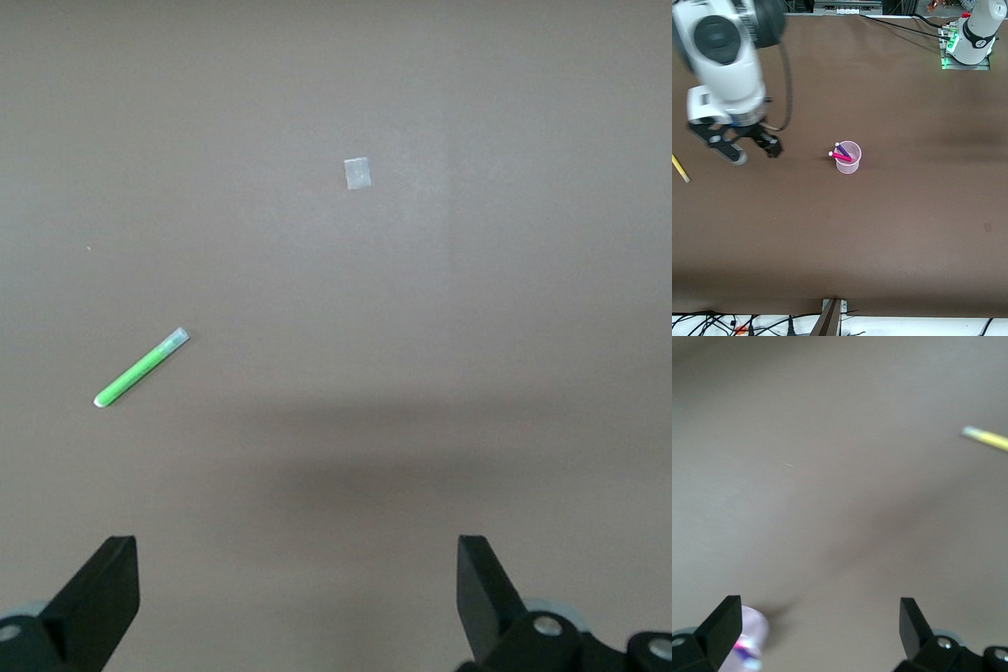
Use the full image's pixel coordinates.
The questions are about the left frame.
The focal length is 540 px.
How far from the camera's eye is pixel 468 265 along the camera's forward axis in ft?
1.821

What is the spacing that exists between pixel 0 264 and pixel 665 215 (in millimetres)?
704

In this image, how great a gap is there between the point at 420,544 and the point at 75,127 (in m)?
0.586

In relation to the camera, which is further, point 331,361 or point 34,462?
point 34,462

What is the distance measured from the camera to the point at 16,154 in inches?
23.07

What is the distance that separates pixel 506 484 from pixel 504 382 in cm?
11.0

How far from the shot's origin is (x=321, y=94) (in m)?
0.549

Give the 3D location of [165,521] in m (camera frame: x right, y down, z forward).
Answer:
(-0.196, 0.214, 0.620)

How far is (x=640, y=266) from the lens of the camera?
53.9 cm

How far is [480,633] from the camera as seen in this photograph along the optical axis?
127 millimetres

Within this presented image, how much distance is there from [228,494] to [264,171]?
35.6 cm

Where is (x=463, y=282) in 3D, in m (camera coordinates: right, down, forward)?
(0.131, -0.055, 0.557)

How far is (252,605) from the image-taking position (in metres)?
0.622

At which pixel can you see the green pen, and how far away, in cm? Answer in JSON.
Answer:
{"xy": [140, 370], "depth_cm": 59.7}

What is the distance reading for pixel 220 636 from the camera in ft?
2.068

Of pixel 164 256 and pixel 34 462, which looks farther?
pixel 34 462

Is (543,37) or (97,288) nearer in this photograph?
(543,37)

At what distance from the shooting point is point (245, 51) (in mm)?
551
